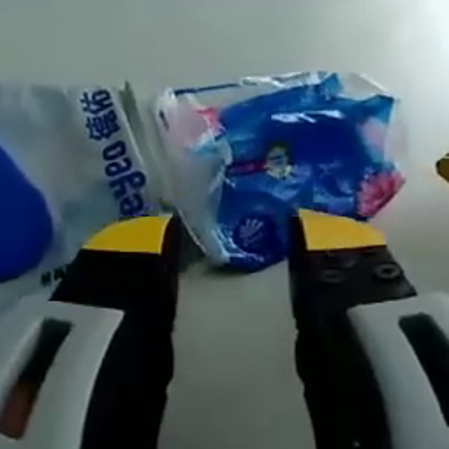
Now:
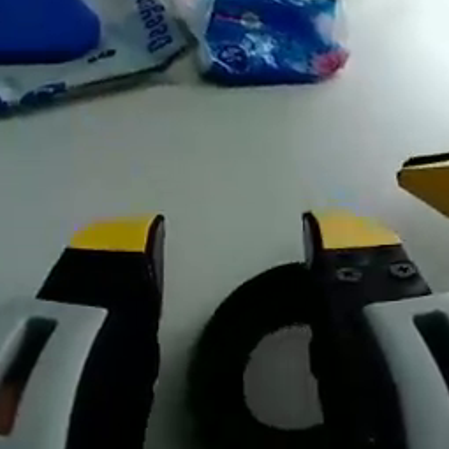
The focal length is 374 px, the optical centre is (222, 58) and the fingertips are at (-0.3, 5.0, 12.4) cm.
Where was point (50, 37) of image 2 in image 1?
out of view
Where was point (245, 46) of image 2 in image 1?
[271, 211]
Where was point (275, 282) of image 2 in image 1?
out of view
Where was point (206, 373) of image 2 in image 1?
out of view
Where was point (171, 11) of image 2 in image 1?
[157, 175]
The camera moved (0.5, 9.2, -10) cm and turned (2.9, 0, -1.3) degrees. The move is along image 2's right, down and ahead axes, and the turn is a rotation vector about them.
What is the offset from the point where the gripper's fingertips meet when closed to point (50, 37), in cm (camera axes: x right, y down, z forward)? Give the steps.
In image 1: out of view, so can't triangulate
Depth by eye ≈ 20.7 cm
Right of the camera ≈ -10.3 cm
Down from the camera ≈ -1.2 cm
Offset = (right, down, depth) - fingertips = (-10.3, -1.2, 20.7) - (-0.3, 5.0, 12.4) = (-10.0, -6.2, 8.3) cm
Would closing now pinch that exact spot? no
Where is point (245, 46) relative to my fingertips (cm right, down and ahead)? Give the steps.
In image 1: (271, 211)
Lens distortion: noticeable, but triangulation still works here
Corrected for the turn = (271, 211) rotated by (-2.9, 0, 1.3) degrees = (268, 235)
Parallax in y = 235 - 46 = 189 px
Pixels from centre = 235 - 58 = 177 px
Depth = (focal length × move down - pixels from centre × move ahead) / parallax = (374 × 9.2 - 177 × (-10)) / 189 = (3440.8 - (-1770)) / 189 = 5210.8 / 189 = 27.6 cm
Right of the camera = (x - centre x) × depth / focal length = (245 - 222) × 27.6 / 374 = 1.7 cm
Down from the camera = (y - centre y) × depth / focal length = (46 - 58) × 27.6 / 374 = -0.9 cm
Offset = (right, down, depth) - fingertips = (1.7, -0.9, 27.6) - (-0.3, 5.0, 12.4) = (2.0, -5.9, 15.2) cm
Would closing now pinch that exact spot? no
